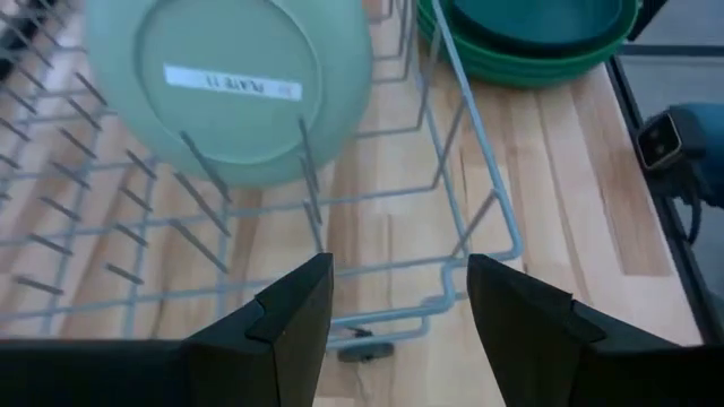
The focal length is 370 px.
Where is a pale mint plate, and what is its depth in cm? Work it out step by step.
Location: (215, 68)
Edges: (103, 93), (369, 93)
Apparent size = 369 - 103 = 266 px
Actual size ~ 17.0 cm
Distance = focal length * actual size / apparent size = 370 * 17.0 / 266 = 23.6 cm
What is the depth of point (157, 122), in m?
0.237
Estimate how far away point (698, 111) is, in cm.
34.9
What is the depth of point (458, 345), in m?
0.300
